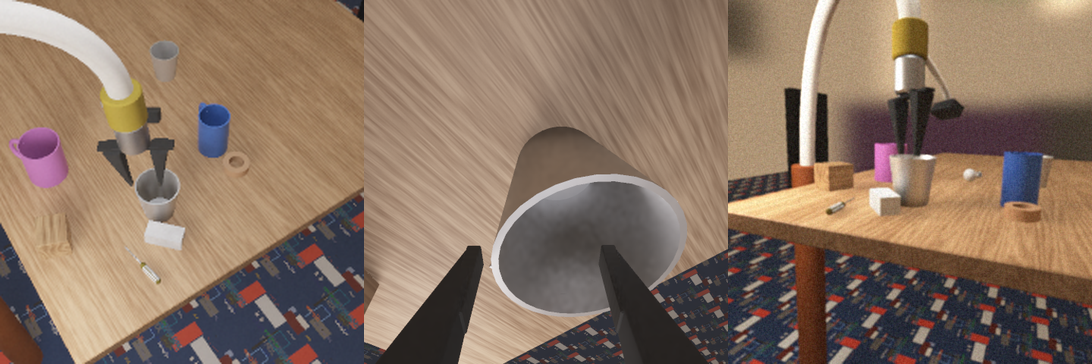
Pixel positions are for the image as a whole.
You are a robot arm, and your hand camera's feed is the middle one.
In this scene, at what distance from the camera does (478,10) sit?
13.3 centimetres

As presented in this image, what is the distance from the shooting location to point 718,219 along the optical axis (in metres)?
0.235

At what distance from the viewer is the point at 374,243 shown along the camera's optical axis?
0.203m

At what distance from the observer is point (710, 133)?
0.617 feet

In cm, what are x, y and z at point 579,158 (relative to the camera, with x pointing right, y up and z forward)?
(1.4, 1.0, 10.9)

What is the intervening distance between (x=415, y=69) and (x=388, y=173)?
0.073m

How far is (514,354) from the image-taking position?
316 mm

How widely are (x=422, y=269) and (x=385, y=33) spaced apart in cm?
18.0

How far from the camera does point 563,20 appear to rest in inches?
5.53

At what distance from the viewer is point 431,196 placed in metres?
0.187

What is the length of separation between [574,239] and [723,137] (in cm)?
13.4

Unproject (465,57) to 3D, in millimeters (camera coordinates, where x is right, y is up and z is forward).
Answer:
(-45, 69, 144)

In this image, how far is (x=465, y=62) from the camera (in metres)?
0.145

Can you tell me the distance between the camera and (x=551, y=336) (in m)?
0.306

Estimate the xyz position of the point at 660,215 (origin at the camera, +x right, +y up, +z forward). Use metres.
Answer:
(0.054, -0.016, 0.123)

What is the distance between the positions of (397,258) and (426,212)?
56 millimetres
